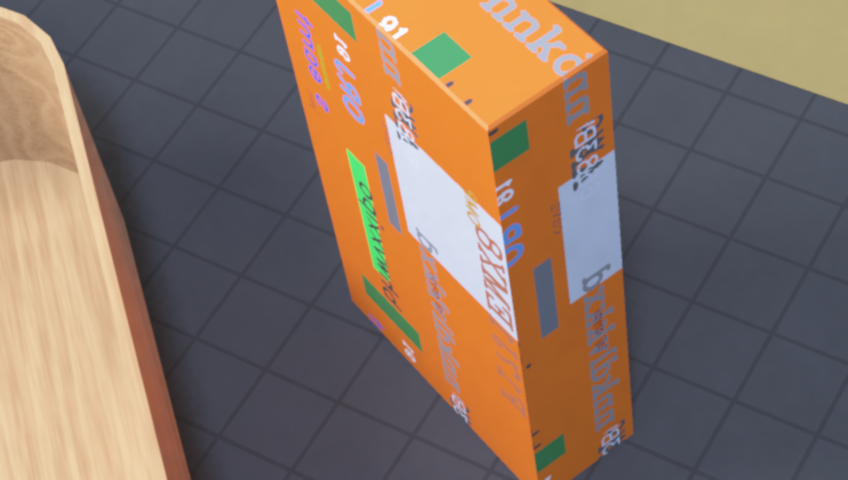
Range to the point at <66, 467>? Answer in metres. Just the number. 0.626
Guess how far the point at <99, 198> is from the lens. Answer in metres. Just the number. 0.599
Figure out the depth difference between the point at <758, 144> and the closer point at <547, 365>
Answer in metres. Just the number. 0.119
